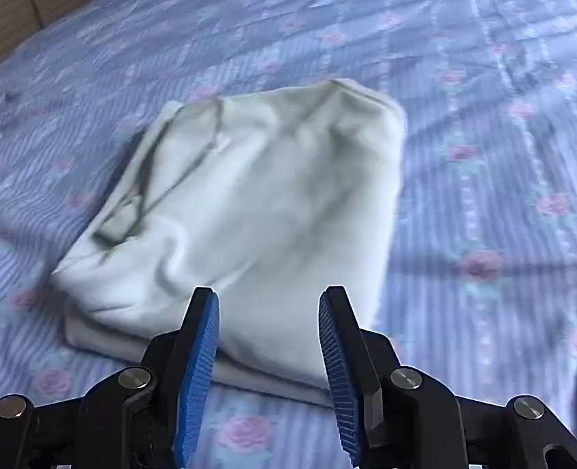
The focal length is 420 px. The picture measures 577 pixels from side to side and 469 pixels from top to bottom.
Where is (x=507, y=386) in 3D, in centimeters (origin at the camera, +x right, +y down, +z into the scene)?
(9.3, 6.7, 15.4)

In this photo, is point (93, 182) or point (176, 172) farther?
point (93, 182)

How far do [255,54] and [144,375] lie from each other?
1.136ft

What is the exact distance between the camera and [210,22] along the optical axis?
18.84 inches

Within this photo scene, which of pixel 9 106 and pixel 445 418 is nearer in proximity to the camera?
pixel 445 418

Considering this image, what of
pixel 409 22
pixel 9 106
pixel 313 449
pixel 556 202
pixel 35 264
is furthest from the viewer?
pixel 9 106

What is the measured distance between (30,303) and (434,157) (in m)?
0.263

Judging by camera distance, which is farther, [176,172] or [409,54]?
[409,54]

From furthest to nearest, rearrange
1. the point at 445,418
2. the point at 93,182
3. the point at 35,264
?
the point at 93,182
the point at 35,264
the point at 445,418

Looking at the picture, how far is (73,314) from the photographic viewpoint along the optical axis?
20.1 cm

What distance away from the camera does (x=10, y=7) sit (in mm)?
1144

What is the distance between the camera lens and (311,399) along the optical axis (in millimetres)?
168

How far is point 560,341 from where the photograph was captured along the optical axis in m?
0.158

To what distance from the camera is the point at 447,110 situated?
0.275 meters

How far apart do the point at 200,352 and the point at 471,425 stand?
61mm

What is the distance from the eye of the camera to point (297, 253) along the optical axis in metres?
0.207

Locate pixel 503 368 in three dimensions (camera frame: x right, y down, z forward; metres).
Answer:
(0.093, 0.060, 0.160)

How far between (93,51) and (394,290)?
0.523 metres

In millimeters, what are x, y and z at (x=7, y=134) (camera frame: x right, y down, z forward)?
(-309, -102, 376)

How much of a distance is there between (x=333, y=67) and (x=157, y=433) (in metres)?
0.323

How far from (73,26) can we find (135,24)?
258 millimetres

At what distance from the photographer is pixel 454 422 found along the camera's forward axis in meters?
0.067

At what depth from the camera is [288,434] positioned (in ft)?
0.524
